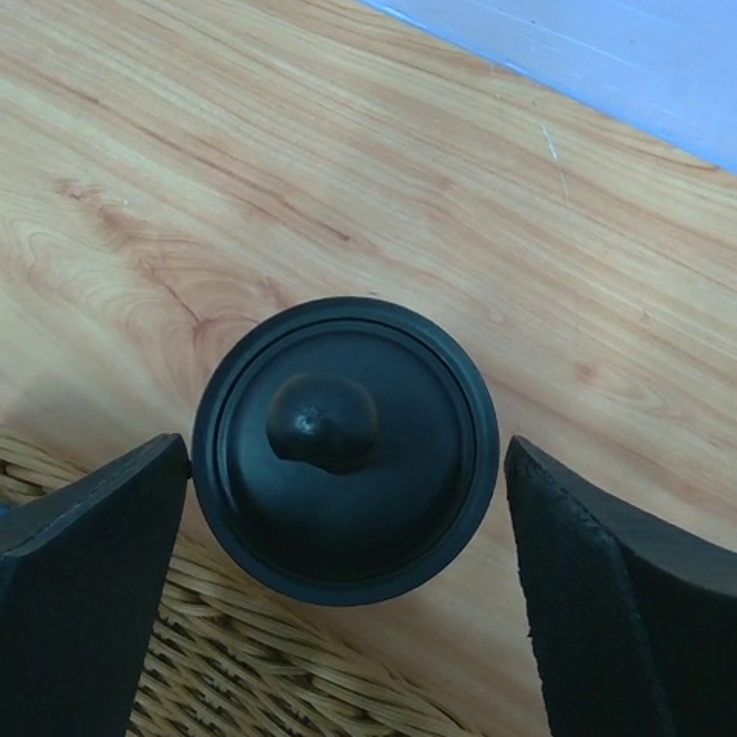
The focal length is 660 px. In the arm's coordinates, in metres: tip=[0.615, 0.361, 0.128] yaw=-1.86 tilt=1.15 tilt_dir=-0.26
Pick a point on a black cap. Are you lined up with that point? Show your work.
Black cap: at (346, 423)
Going straight down, the gripper lands at: (339, 450)
Gap right in the picture: about 0.007 m
Gap up in the picture: about -0.004 m
Picture right, in the arm's axes = (cos(yaw), sin(yaw)) = (cos(-1.86), sin(-1.86)) = (-0.285, -0.958)
Picture up, in the arm's axes = (-sin(yaw), cos(yaw)) = (0.958, -0.285)
Move = gap right * picture right + gap up * picture up = 0.007 * (-0.285, -0.958) + (-0.004) * (0.958, -0.285) = (-0.006, -0.006) m
New position = tip + move = (0.615, 0.361) + (-0.006, -0.006) = (0.609, 0.355) m
Length of the move = sqrt((-0.006)^2 + (-0.006)^2) = 0.008 m
Lined up (within 0.02 m)? 0.008 < 0.02, so yes
